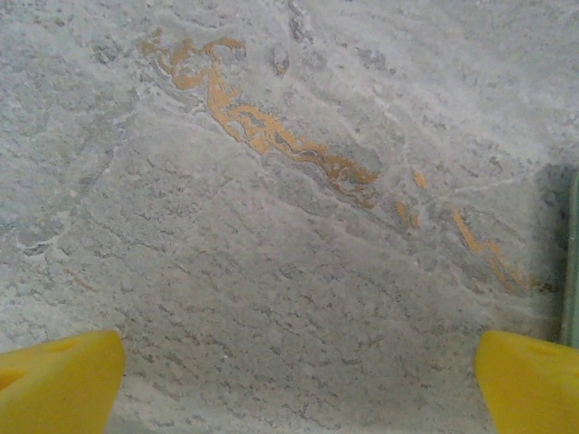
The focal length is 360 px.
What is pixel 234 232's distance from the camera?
0.318 ft

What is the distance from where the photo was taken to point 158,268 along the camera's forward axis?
100mm

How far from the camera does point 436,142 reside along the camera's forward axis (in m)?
0.090

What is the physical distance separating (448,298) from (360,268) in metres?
0.024

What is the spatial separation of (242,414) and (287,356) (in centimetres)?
2.2

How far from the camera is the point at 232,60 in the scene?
93mm

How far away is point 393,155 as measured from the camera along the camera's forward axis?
9.1 cm

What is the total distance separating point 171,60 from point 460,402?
0.398 feet

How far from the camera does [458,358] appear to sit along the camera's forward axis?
0.311 feet

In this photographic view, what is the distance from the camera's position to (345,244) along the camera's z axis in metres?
0.095

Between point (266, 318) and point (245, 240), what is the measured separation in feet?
0.074

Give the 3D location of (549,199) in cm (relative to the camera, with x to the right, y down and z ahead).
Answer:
(6.5, -0.5, 8.9)

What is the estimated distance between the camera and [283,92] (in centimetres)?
9.3

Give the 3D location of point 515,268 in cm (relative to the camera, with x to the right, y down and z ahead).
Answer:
(5.7, 1.3, 9.1)

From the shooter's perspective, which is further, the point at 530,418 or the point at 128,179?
the point at 128,179
